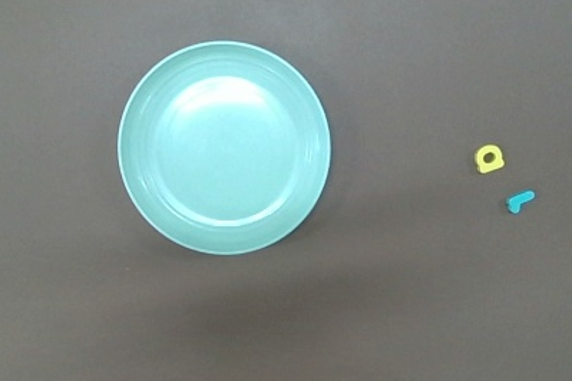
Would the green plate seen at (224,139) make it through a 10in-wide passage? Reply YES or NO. YES.
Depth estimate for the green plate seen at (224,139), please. Roughly 0.534m.
